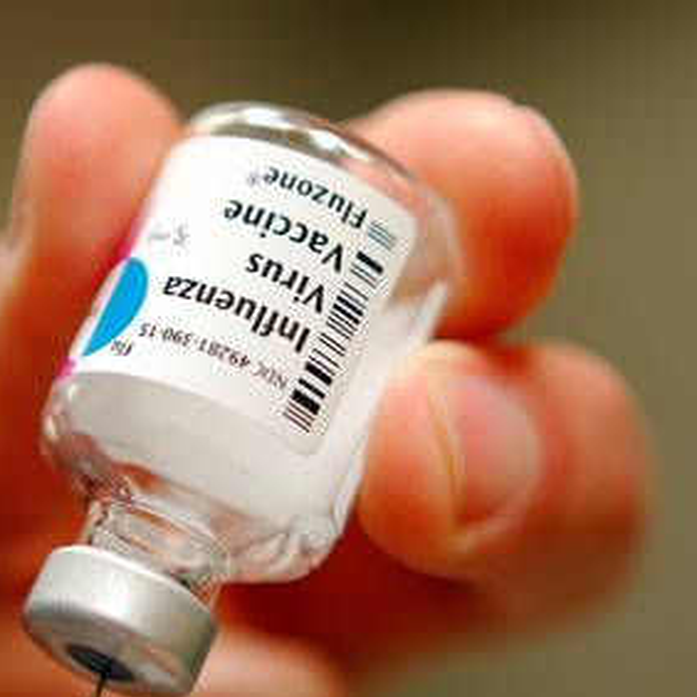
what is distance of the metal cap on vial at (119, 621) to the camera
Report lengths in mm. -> Roughly 143 millimetres
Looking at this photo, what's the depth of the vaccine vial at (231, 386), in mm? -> Roughly 143 millimetres
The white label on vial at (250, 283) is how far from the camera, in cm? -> Roughly 14.5 centimetres
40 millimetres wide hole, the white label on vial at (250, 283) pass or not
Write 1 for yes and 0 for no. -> 1
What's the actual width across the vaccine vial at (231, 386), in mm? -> Roughly 22 millimetres
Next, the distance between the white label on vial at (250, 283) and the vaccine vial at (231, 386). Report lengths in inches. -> Roughly 0.3 inches
